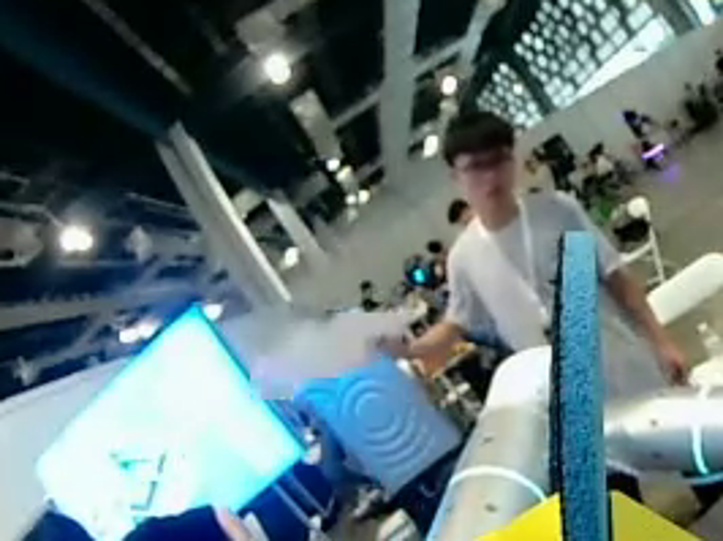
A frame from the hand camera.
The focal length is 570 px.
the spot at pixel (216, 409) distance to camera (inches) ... 79.4
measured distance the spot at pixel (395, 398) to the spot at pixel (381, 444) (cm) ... 30.6
